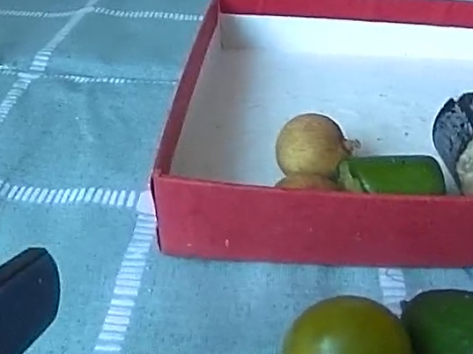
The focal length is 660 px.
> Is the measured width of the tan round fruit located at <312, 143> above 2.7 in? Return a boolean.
False
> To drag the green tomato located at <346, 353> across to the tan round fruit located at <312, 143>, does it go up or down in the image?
up
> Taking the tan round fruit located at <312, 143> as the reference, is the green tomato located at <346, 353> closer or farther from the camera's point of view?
closer
